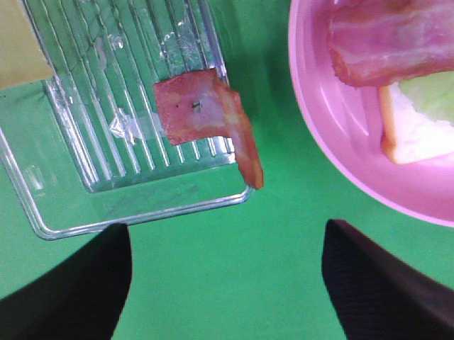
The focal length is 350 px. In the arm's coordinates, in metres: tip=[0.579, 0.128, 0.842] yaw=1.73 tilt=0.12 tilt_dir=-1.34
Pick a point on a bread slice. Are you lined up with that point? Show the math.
Bread slice: at (415, 136)
Spot straight below the gripper: (243, 140)
Offset right in the picture ~ 0.092 m
Offset up in the picture ~ 0.017 m
Picture right, in the arm's axes = (cos(yaw), sin(yaw)) = (cos(1.73), sin(1.73)) = (-0.159, 0.987)
Picture up, in the arm's axes = (-sin(yaw), cos(yaw)) = (-0.987, -0.159)
Move = offset right * picture right + offset up * picture up = 0.092 * (-0.159, 0.987) + 0.017 * (-0.987, -0.159) = (-0.031, 0.088) m
Target = tip + move = (0.579, 0.128) + (-0.031, 0.088) = (0.548, 0.216) m
Length of the move = sqrt((-0.031)**2 + 0.088**2) = 0.093 m
Lined up (within 0.02 m)? 0.093 >= 0.02, so no
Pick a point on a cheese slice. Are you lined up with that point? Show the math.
Cheese slice: at (24, 65)
Spot straight below the gripper: (243, 140)
Offset right in the picture ~ -0.133 m
Offset up in the picture ~ 0.044 m
Picture right, in the arm's axes = (cos(yaw), sin(yaw)) = (cos(1.73), sin(1.73)) = (-0.159, 0.987)
Picture up, in the arm's axes = (-sin(yaw), cos(yaw)) = (-0.987, -0.159)
Move = offset right * picture right + offset up * picture up = -0.133 * (-0.159, 0.987) + 0.044 * (-0.987, -0.159) = (-0.022, -0.138) m
Target = tip + move = (0.579, 0.128) + (-0.022, -0.138) = (0.557, -0.010) m
Length of the move = sqrt((-0.022)**2 + (-0.138)**2) = 0.140 m
Lined up (within 0.02 m)? 0.140 >= 0.02, so no
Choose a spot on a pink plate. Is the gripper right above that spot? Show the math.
Pink plate: at (341, 113)
Spot straight below the gripper: (243, 140)
Offset right in the picture ~ 0.055 m
Offset up in the picture ~ 0.024 m
Picture right, in the arm's axes = (cos(yaw), sin(yaw)) = (cos(1.73), sin(1.73)) = (-0.159, 0.987)
Picture up, in the arm's axes = (-sin(yaw), cos(yaw)) = (-0.987, -0.159)
Move = offset right * picture right + offset up * picture up = 0.055 * (-0.159, 0.987) + 0.024 * (-0.987, -0.159) = (-0.032, 0.050) m
Target = tip + move = (0.579, 0.128) + (-0.032, 0.050) = (0.547, 0.178) m
Length of the move = sqrt((-0.032)**2 + 0.050**2) = 0.059 m
Lined up (within 0.02 m)? 0.059 >= 0.02, so no
